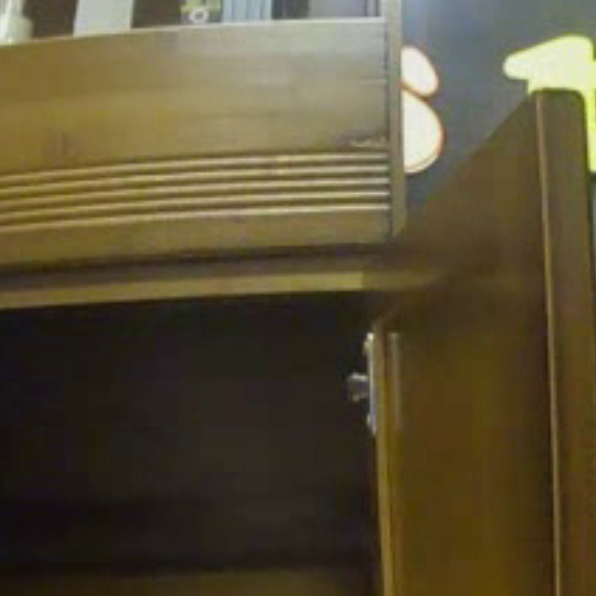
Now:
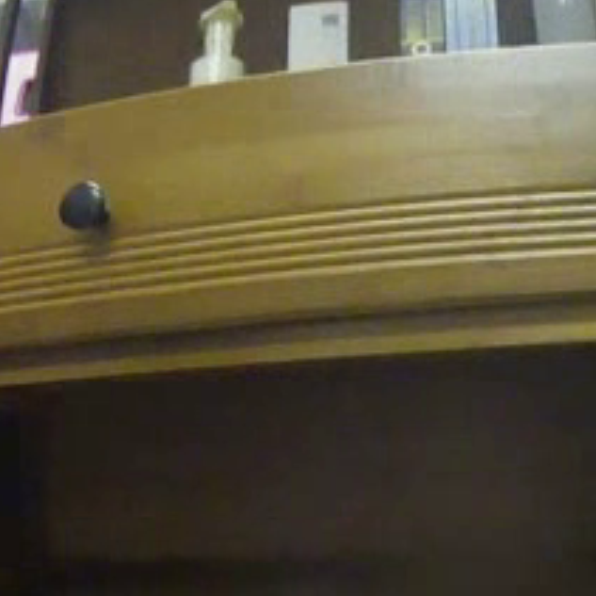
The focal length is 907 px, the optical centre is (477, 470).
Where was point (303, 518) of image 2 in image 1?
[64, 466]
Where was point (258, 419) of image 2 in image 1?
[23, 369]
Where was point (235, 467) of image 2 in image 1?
[0, 416]
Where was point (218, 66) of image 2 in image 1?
[8, 25]
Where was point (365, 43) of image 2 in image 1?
[149, 8]
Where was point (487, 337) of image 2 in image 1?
[227, 286]
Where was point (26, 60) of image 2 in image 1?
out of view
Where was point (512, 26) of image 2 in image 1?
out of view
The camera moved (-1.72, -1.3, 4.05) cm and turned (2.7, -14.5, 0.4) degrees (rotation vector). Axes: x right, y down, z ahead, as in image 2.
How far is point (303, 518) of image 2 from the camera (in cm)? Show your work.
In image 1: (64, 466)
Lens distortion: too large to triangulate
Estimated depth ≈ 81.1 cm
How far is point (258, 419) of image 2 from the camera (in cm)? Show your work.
In image 1: (23, 369)
Lens distortion: too large to triangulate
Estimated depth ≈ 81.0 cm
